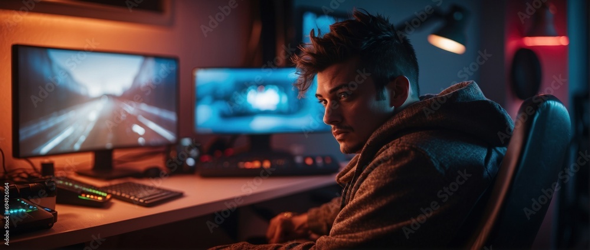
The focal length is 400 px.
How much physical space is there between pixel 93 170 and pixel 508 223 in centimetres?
146

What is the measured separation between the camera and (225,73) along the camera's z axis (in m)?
1.82

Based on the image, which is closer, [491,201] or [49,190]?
[491,201]

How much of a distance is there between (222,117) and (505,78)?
215 cm

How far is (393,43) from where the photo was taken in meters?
1.00

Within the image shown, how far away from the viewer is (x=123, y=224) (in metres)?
1.06

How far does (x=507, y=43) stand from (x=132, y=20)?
250cm

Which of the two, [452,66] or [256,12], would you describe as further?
[452,66]

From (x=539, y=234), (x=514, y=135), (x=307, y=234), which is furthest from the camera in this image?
(x=539, y=234)

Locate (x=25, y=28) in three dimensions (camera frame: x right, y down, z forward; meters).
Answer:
(-1.02, -0.37, 1.52)

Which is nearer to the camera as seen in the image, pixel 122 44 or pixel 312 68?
pixel 312 68

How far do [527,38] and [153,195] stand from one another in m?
2.75

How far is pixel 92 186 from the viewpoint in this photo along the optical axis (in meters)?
1.27

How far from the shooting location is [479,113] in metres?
0.86

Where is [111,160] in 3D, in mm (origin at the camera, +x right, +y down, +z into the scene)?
(-745, 142, 1624)

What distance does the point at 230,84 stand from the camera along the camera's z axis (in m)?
1.83

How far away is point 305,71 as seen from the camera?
107 cm

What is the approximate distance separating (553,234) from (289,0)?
2289 millimetres

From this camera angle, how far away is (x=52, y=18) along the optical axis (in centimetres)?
158

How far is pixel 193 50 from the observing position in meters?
2.03

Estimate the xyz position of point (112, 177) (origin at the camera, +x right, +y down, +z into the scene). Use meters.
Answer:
(-0.69, 0.20, 1.51)

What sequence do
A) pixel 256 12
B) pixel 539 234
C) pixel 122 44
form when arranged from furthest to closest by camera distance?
pixel 539 234
pixel 256 12
pixel 122 44

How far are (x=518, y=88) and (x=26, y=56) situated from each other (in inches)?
117
